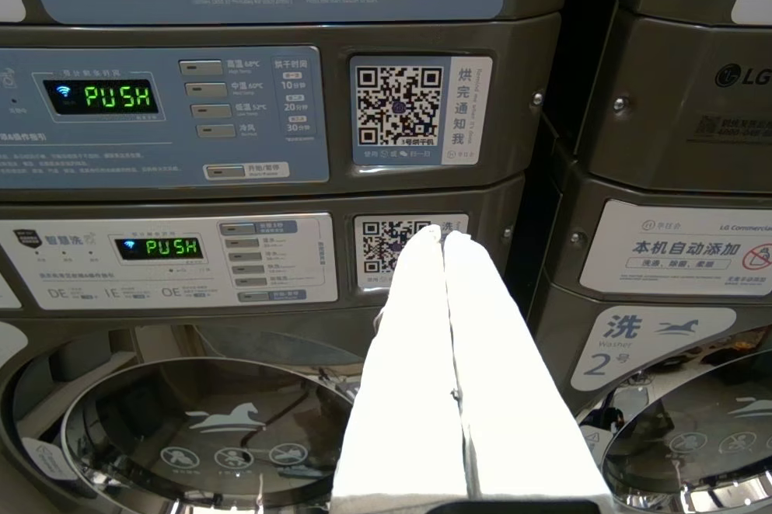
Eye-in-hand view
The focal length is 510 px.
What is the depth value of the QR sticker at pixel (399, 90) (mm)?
Looks like 364 mm.
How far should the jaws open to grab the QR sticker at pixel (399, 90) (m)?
About 0.062 m.
